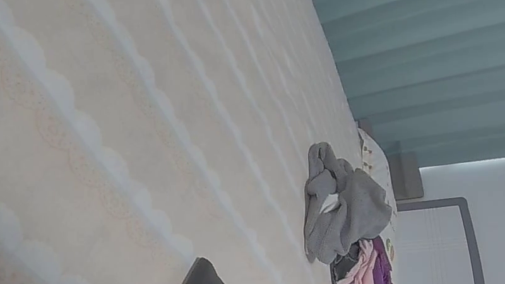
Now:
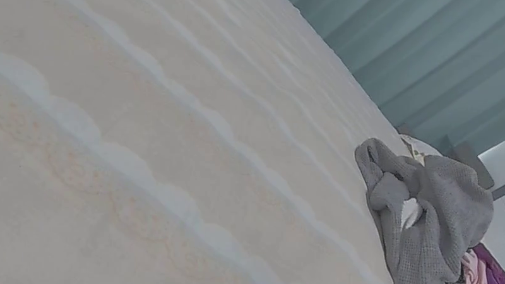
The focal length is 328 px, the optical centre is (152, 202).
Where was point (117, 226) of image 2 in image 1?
[194, 188]
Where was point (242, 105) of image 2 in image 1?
[250, 116]
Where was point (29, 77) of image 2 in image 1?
[168, 106]
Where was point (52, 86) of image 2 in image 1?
[176, 112]
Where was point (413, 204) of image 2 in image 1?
[335, 197]
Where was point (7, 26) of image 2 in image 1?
[158, 67]
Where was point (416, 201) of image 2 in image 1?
[338, 197]
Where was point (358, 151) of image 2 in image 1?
[312, 148]
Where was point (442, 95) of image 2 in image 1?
[407, 108]
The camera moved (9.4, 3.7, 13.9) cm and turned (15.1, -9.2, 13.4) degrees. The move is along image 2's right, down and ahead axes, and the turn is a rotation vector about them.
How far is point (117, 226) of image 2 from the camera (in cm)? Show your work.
Same point in image 1: (194, 188)
Lens distortion: small
Corrected for the turn = (194, 188) rotated by (-15.1, 9.2, -13.4) degrees = (256, 260)
Shift in x = 256 - 117 = 139 px
Pixels from centre = 256 - 152 = 104 px
Depth = (focal length · move right - pixels from centre · move ahead) / shift = (328 · 9.4 - 104 · 13.9) / 139 = (3083.2 - 1445.6) / 139 = 1637.6 / 139 = 11.8 cm
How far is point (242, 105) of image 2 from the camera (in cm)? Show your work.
Same point in image 1: (250, 116)
Lens distortion: small
Corrected for the turn = (250, 116) rotated by (-15.1, 9.2, -13.4) degrees = (291, 175)
Shift in y = 175 - 105 = 70 px
Pixels from centre = 175 - 202 = -27 px
Depth = (focal length · move down - pixels from centre · move ahead) / shift = (328 · 3.7 - (-27) · 13.9) / 70 = (1213.6 - (-375.3)) / 70 = 1588.9 / 70 = 22.7 cm
